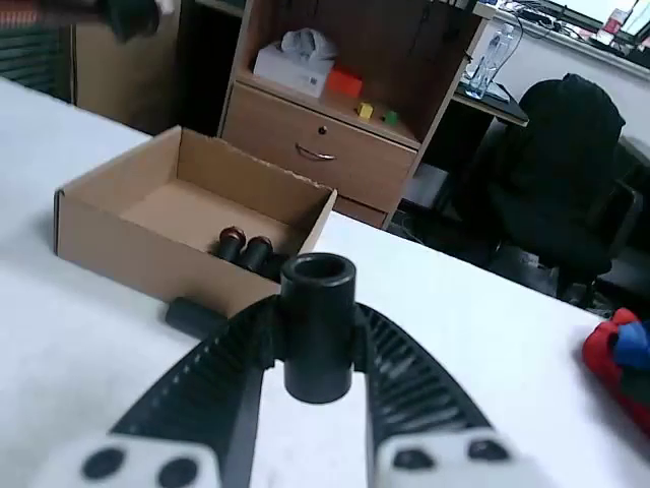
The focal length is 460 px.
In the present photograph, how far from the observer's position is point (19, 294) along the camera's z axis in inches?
10.96

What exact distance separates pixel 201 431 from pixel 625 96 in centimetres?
259.3

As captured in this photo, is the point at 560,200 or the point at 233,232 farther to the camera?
the point at 560,200

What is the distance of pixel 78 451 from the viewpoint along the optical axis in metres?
0.074

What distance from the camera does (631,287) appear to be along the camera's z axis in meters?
2.399

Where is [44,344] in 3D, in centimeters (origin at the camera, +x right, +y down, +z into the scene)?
(-16.2, 5.6, 25.6)

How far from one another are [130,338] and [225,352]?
0.665ft

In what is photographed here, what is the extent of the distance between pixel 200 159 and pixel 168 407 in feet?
1.280

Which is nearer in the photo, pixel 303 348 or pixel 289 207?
pixel 303 348

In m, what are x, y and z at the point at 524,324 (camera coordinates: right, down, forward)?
(0.175, 0.074, 0.422)

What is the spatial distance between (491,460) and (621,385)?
35.9 cm

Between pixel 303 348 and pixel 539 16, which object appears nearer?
pixel 303 348

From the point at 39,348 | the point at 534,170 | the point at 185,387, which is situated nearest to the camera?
the point at 185,387

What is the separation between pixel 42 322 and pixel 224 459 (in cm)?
24.3

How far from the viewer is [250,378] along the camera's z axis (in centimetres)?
10.2

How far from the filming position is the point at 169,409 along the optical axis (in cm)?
8.8

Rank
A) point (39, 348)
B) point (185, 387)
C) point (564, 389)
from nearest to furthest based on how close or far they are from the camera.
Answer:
1. point (185, 387)
2. point (39, 348)
3. point (564, 389)

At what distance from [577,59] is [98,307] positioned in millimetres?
2401

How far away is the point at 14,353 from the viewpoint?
0.246 m

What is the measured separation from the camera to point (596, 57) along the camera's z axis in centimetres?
209.9

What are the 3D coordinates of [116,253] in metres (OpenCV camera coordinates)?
(-0.144, 0.006, 0.304)

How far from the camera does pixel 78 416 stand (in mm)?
232

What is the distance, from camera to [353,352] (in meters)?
0.131
